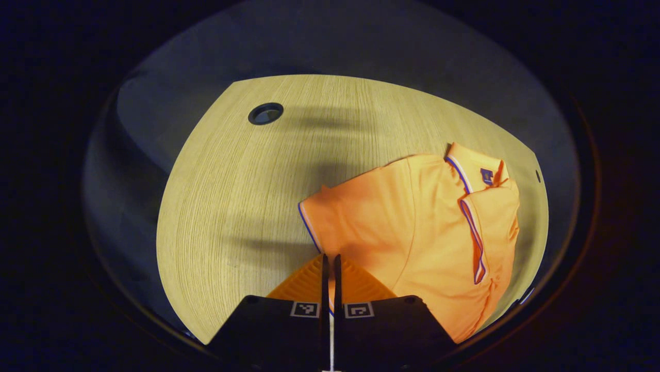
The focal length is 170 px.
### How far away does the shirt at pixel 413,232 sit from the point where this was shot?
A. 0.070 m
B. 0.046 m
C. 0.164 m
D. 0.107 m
C

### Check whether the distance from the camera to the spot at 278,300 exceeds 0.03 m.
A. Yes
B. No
A

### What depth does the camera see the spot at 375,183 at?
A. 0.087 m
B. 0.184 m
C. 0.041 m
B

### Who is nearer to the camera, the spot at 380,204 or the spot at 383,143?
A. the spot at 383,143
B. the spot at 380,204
B

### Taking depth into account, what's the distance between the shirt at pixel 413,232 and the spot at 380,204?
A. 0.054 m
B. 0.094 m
A

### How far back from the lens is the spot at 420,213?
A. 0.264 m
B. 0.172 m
B

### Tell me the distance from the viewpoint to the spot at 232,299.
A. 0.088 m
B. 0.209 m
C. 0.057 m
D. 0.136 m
D

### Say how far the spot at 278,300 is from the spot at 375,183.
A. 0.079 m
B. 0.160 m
B

